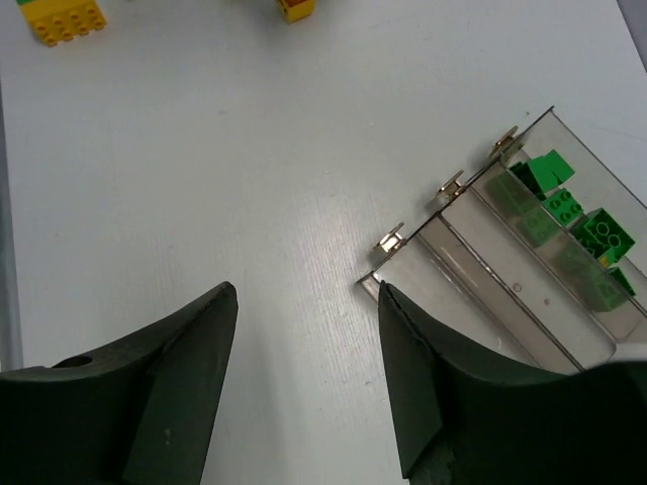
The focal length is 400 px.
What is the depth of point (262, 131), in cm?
39.8
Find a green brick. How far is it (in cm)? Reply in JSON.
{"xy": [560, 204], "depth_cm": 40.1}
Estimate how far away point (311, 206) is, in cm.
38.7
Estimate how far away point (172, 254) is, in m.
0.364
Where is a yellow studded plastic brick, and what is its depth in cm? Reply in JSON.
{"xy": [57, 20], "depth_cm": 37.2}
